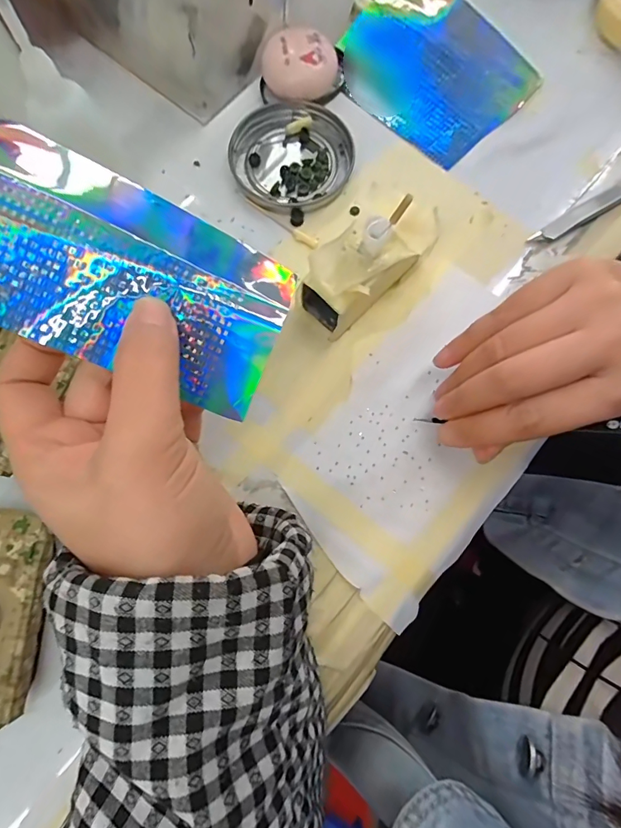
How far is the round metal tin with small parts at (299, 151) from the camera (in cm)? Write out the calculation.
Opposite edges: (227, 158), (354, 158)
Physical size ≈ 8.3 cm
Size in the image = 354 − 227 = 127 px
Focal length ≈ 420 px
Distance = focal length × physical size ÷ size in the image = 420 × 8.3 ÷ 127 = 27.4 cm
